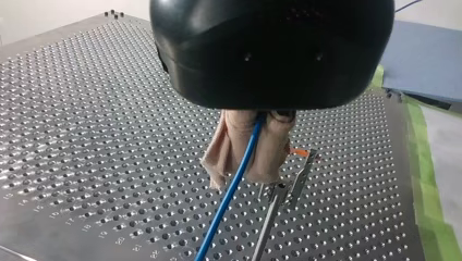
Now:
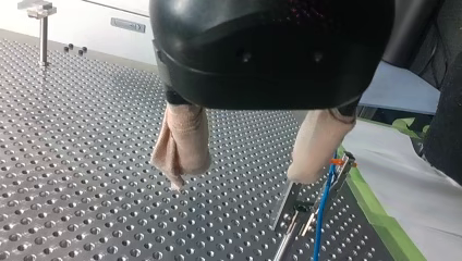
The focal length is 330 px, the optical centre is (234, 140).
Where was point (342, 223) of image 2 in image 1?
[384, 217]
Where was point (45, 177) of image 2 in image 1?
[146, 137]
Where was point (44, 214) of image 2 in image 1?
[139, 162]
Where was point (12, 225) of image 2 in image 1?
[118, 165]
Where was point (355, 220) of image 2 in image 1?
[401, 217]
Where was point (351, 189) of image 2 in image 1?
[413, 191]
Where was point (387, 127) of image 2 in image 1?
out of view
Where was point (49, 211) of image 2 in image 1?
[142, 160]
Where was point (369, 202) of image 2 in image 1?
[428, 206]
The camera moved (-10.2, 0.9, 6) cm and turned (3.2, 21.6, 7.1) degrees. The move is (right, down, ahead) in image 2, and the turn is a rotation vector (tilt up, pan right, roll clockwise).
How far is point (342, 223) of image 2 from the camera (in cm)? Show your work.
Match in image 1: (384, 217)
Lens distortion: small
Corrected for the turn = (384, 217) rotated by (-3.2, -21.6, -7.1) degrees = (260, 218)
Disparity in x = 260 - 342 = -82 px
Pixels from centre = 260 - 234 = 26 px
Depth = (focal length × move right - pixels from centre × move ahead) / disparity = (330 × (-10.2) - 26 × 6) / (-82) = (-3366 - 156) / (-82) = -3522 / (-82) = 43.0 cm
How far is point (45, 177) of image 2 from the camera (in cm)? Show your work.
Match in image 1: (146, 137)
Lens distortion: small
Corrected for the turn = (146, 137) rotated by (-3.2, -21.6, -7.1) degrees = (-9, 179)
Disparity in x = -9 - 45 = -54 px
Pixels from centre = -9 - 234 = -243 px
Depth = (focal length × move right - pixels from centre × move ahead) / disparity = (330 × (-10.2) - (-243) × 6) / (-54) = (-3366 - (-1458)) / (-54) = -1908 / (-54) = 35.3 cm
